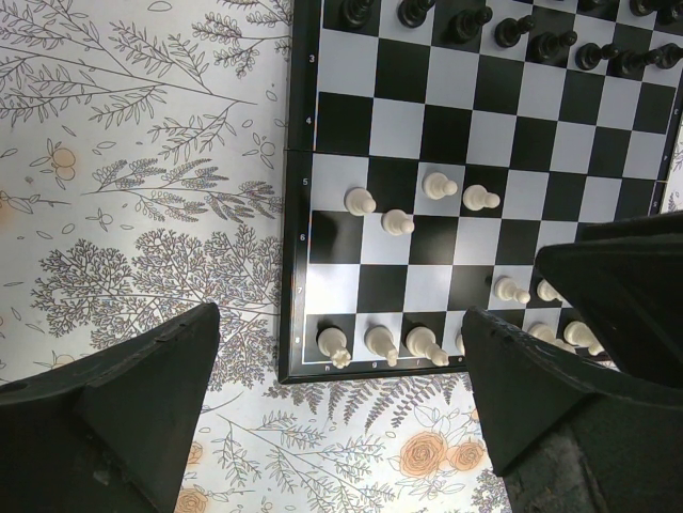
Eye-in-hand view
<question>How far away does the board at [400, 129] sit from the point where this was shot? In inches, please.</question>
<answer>9.5</answer>
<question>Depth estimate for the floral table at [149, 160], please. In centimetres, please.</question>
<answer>22.7</answer>
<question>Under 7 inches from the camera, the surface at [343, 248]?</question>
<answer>No</answer>
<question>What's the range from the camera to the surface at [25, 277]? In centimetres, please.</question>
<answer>22.4</answer>
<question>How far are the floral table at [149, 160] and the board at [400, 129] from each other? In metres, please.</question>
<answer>0.142</answer>
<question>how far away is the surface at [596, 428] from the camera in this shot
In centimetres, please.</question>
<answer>7.0</answer>
